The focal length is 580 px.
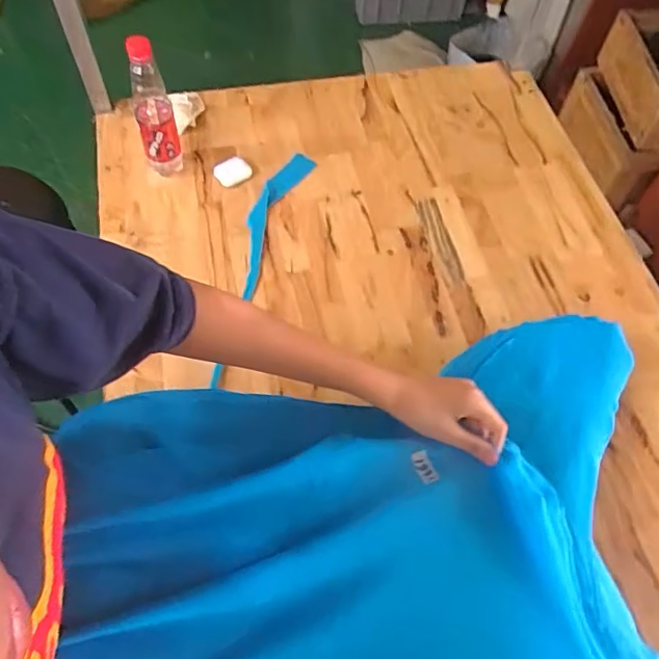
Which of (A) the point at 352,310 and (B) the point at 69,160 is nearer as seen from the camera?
(A) the point at 352,310

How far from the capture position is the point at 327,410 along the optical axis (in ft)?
1.971

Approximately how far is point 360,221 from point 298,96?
0.302 metres

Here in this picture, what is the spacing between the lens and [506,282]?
2.849ft

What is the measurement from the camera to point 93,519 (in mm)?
518

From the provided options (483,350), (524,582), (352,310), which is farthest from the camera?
(352,310)

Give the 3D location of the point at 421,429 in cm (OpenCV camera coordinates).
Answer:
(9.0, 9.8, 56.9)

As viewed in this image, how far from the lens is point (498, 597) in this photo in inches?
19.64

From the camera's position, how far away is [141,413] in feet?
1.927

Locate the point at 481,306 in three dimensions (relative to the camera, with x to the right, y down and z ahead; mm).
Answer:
(219, -34, 832)

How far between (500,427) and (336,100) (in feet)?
2.307

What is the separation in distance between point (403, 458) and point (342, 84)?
74.7cm

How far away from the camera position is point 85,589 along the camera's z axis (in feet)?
1.615

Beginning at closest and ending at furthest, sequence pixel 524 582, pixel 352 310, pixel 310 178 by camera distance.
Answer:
pixel 524 582 < pixel 352 310 < pixel 310 178

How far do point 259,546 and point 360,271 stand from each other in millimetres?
458

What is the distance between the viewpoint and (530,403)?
2.131 ft

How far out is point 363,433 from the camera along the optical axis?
0.567 meters

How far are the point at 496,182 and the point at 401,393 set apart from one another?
54.9cm

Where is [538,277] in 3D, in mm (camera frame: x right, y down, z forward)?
(316, -79, 876)

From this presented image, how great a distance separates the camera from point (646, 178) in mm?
1871

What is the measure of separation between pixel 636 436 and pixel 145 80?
81.9 cm

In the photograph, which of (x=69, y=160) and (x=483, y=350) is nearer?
(x=483, y=350)

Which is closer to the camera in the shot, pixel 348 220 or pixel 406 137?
pixel 348 220
